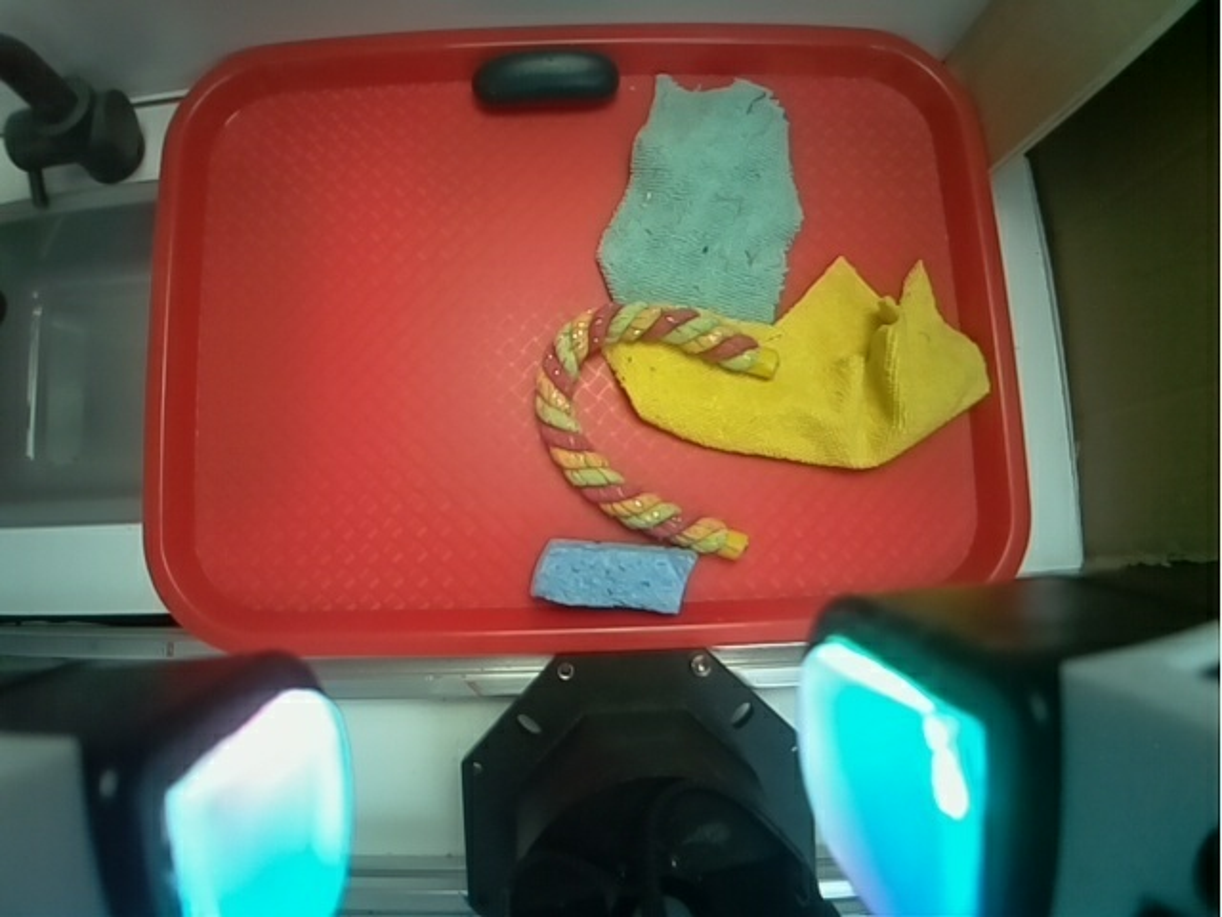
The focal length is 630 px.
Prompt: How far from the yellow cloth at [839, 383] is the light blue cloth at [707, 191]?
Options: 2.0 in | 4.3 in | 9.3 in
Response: 4.3 in

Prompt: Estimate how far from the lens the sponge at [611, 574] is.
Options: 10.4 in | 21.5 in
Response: 10.4 in

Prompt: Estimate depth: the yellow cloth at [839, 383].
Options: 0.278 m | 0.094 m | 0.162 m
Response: 0.278 m

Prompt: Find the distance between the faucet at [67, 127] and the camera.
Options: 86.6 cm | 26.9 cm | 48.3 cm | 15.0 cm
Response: 26.9 cm

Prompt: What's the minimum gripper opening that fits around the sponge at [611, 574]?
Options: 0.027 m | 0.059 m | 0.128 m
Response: 0.027 m

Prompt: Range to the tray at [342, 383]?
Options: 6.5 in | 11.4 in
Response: 11.4 in

